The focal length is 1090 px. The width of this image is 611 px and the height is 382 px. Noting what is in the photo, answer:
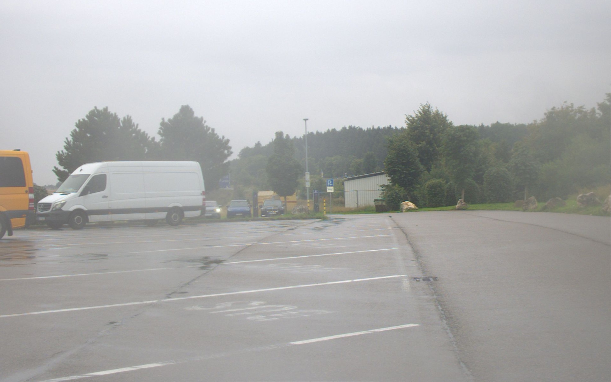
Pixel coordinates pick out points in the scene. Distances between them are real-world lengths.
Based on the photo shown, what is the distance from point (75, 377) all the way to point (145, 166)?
35.0 metres

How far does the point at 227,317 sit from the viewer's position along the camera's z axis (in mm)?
10992

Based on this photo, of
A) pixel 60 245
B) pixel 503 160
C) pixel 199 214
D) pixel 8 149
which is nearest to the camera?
pixel 60 245

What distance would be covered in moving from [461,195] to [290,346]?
69.3m

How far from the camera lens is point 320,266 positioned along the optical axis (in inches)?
659

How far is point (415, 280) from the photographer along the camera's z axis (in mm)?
14853

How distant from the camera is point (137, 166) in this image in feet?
139

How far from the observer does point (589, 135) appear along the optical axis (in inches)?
2971

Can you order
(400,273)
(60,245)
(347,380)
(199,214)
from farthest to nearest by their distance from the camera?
(199,214) → (60,245) → (400,273) → (347,380)

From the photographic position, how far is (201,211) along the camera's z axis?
144 ft

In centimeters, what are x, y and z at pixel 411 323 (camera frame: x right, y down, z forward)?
(105, 132, 1058)

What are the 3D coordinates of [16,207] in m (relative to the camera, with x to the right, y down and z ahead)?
(-7.21, 0.51, 27.39)

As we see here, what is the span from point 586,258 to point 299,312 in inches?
279

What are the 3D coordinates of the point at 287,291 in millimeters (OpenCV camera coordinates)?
(-195, 1296, 13696)

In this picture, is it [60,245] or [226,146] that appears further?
[226,146]

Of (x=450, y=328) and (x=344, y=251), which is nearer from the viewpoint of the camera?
(x=450, y=328)

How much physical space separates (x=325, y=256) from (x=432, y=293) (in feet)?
19.5

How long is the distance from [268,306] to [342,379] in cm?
439

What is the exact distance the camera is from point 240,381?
305 inches

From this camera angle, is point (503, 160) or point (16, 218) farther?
point (503, 160)

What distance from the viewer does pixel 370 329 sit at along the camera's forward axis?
10.2m

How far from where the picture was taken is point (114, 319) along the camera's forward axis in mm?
11060

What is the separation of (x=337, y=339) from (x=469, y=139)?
6160cm
